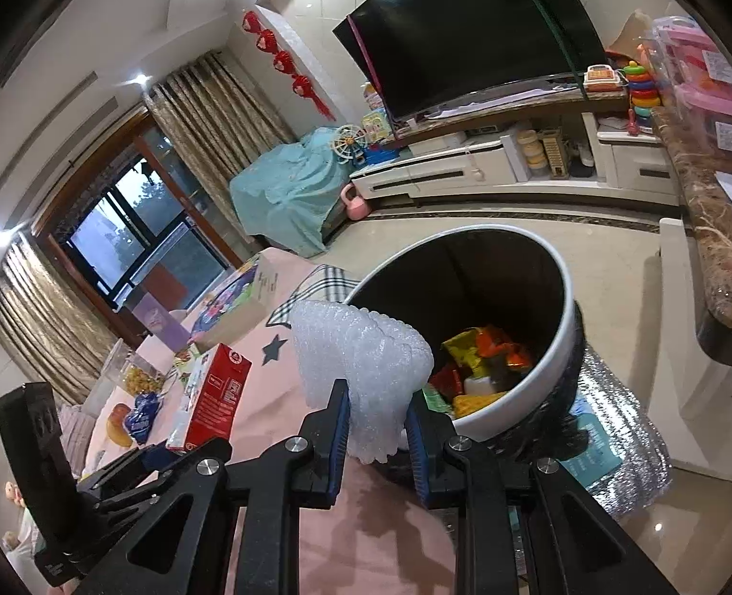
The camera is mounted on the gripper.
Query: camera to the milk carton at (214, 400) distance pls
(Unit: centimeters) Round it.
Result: About 17 centimeters from the camera.
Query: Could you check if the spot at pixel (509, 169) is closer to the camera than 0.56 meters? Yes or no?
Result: No.
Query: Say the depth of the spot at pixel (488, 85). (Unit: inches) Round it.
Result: Depth: 38 inches.
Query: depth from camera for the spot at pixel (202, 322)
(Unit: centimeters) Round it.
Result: That's 49 centimeters.
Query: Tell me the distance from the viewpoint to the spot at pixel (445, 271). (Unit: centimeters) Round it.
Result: Roughly 30 centimeters.
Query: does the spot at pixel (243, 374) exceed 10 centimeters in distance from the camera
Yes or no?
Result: Yes.
